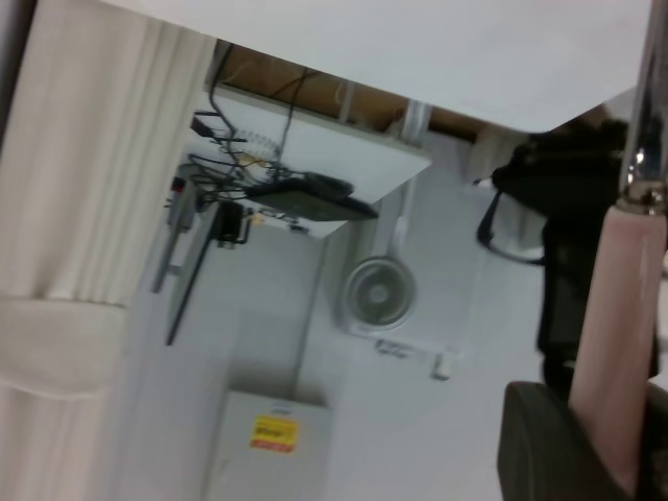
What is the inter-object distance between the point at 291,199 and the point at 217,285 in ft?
4.038

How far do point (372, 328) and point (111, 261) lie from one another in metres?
1.792

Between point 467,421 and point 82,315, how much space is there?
2.341 metres

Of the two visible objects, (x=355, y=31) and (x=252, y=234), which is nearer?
(x=355, y=31)

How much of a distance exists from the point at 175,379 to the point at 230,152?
1.564 meters

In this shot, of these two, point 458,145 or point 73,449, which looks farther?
point 458,145

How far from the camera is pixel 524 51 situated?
55.4cm

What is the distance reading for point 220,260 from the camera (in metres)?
2.782

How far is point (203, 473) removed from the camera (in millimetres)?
2684

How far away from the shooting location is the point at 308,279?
280.7 centimetres

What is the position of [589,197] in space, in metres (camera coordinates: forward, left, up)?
(1.866, -0.758, 0.170)

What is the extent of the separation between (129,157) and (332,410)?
2.169 meters

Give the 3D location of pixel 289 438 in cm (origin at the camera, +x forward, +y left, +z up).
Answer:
(269.8, 16.8, -77.6)

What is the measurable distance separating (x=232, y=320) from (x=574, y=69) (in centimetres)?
233.0

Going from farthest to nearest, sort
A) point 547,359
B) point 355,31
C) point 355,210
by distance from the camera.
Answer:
point 547,359 → point 355,210 → point 355,31

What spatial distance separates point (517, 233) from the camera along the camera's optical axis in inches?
99.82

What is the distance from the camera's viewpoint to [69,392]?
2.245 feet

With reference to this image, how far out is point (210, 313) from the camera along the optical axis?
2754mm

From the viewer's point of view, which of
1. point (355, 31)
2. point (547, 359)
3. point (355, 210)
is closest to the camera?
point (355, 31)

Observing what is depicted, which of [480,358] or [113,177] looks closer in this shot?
[113,177]

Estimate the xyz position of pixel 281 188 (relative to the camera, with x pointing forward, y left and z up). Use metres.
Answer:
(1.574, 0.119, 0.168)

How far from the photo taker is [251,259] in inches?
110.01

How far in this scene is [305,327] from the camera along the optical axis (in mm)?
2782
